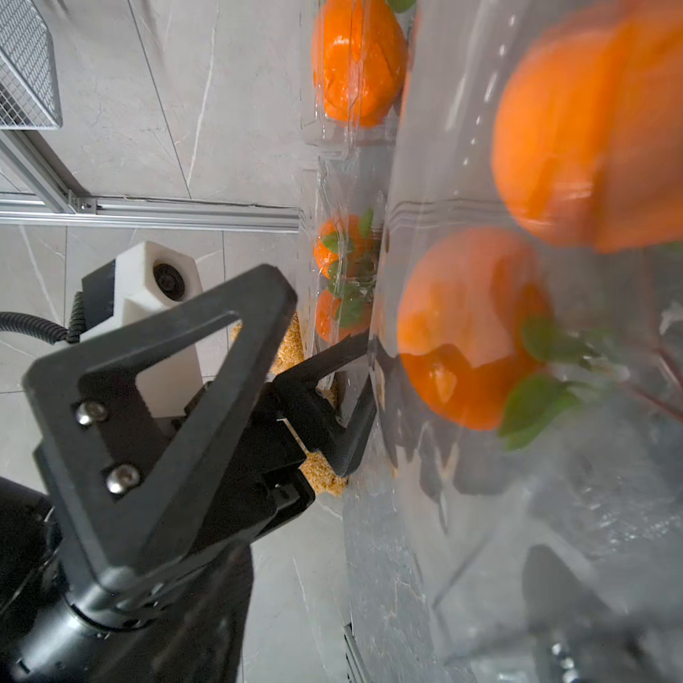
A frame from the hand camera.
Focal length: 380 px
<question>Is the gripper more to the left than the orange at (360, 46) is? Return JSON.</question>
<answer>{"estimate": false}</answer>
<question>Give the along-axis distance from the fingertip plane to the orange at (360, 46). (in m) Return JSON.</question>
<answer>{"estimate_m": 0.203}</answer>
